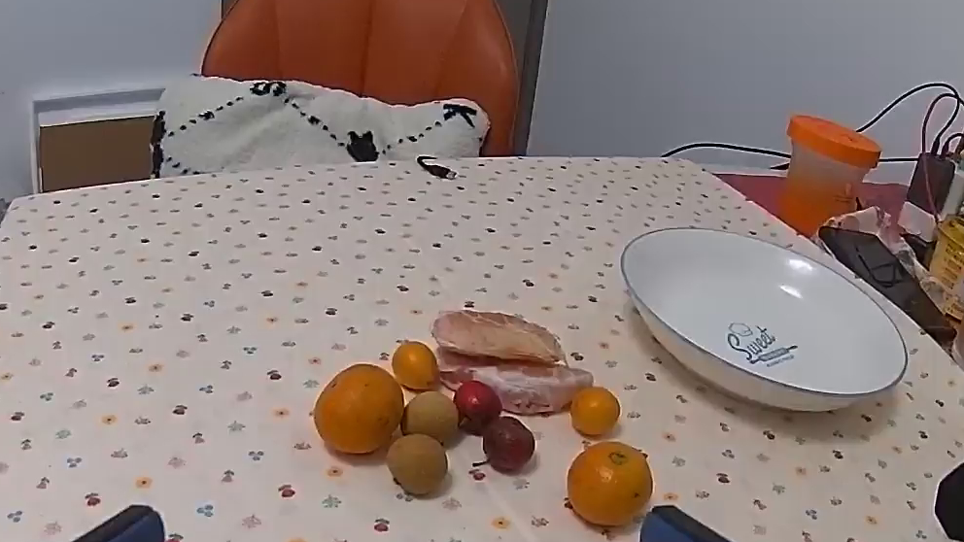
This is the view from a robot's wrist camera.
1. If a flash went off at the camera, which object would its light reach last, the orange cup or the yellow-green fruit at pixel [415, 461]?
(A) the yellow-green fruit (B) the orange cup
(B) the orange cup
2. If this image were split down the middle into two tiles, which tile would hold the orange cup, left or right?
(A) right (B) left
(A) right
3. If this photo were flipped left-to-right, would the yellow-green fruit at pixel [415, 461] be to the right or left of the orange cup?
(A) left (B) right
(B) right
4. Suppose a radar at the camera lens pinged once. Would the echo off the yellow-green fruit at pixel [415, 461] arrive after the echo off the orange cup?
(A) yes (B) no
(B) no
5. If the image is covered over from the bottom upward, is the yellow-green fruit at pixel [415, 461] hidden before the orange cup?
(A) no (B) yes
(B) yes
